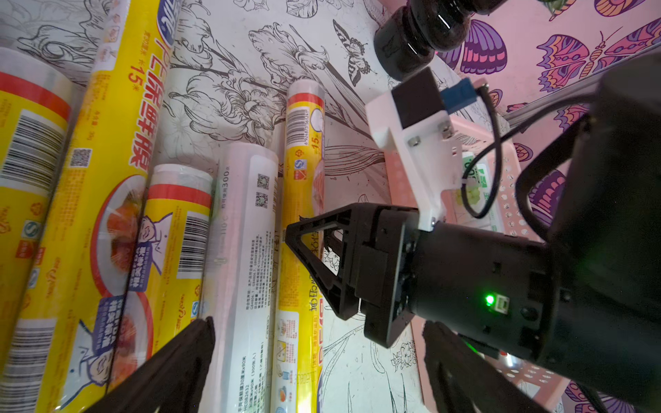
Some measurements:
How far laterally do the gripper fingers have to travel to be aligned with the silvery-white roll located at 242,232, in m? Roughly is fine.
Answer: left 0.05 m
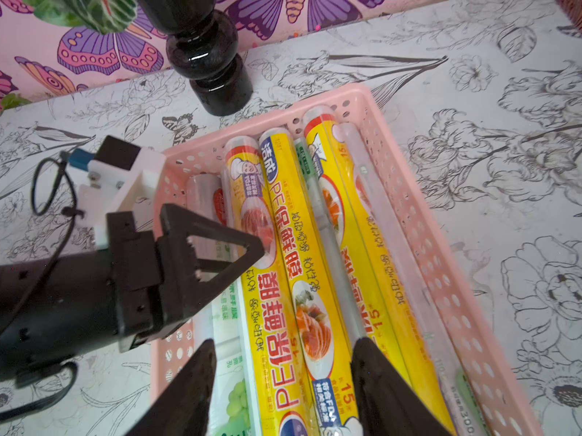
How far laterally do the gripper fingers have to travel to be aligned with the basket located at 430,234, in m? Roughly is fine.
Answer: right 0.12 m
